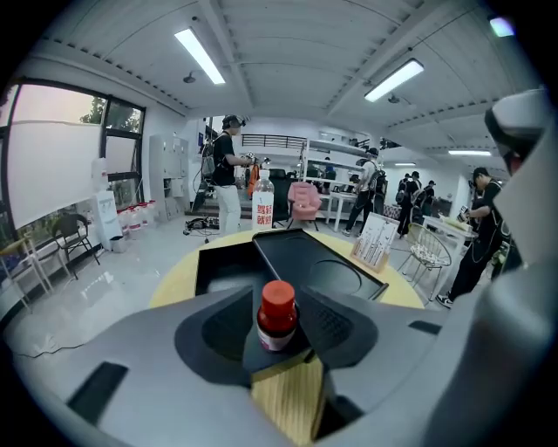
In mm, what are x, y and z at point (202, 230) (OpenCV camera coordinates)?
(-1359, 141, 2159)

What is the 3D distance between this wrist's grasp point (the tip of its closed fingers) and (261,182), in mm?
321

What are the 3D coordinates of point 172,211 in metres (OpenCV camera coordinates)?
(-2.367, -0.252, 2.451)

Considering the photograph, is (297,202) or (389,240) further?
(297,202)

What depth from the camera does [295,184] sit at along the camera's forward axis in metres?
2.884

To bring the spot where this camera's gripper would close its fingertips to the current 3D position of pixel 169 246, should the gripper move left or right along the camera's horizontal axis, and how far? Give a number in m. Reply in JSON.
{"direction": "left", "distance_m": 1.590}

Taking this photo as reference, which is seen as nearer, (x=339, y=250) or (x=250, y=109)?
(x=339, y=250)

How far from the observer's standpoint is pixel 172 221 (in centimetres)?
240.5

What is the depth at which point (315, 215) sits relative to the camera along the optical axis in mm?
2568

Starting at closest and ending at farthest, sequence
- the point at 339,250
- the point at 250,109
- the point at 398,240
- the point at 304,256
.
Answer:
the point at 304,256
the point at 339,250
the point at 398,240
the point at 250,109

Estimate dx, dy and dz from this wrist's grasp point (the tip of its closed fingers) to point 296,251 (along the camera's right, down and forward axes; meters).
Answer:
(0.029, 0.005, 0.152)

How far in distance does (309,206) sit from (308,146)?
1.323 metres

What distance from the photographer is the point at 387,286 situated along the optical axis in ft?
0.514

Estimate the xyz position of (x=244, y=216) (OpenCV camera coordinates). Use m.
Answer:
(-0.789, -0.140, 2.970)

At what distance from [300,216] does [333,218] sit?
1.101 metres

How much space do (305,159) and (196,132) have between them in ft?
11.852

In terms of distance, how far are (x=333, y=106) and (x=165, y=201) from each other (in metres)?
4.227

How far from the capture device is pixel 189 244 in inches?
67.02

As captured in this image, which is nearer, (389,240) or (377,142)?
(389,240)

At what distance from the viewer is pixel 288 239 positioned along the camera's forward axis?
30.5cm

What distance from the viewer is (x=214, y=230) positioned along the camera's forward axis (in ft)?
7.320

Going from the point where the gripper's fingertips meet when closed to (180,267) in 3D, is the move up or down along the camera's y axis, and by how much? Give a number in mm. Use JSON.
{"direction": "down", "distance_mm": 56}

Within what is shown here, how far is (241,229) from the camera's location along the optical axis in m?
2.402

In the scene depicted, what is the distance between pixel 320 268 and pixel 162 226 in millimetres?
3049

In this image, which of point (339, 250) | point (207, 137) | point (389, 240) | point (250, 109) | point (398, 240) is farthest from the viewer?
point (207, 137)

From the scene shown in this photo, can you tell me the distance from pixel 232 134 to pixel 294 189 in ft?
5.898

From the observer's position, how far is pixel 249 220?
9.449ft
